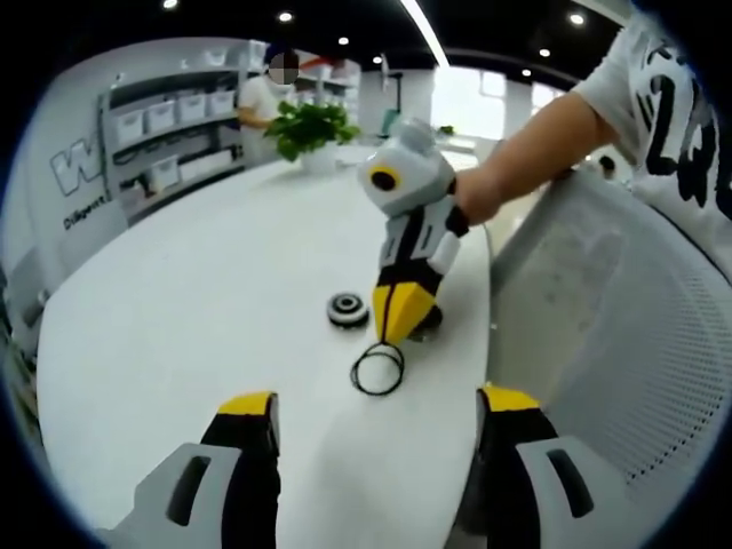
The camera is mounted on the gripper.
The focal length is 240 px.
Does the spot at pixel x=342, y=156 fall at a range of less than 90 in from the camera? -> Yes.
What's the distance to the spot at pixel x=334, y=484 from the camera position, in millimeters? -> That's 120 mm.
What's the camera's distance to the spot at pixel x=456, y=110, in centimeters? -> Around 360.6 cm.
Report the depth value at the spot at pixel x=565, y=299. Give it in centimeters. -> It's roughly 19.8 cm from the lens.
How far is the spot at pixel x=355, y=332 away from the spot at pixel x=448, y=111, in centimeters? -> Looks like 496.2 cm.
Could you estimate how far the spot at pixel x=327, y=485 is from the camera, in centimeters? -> Around 11.9 cm.
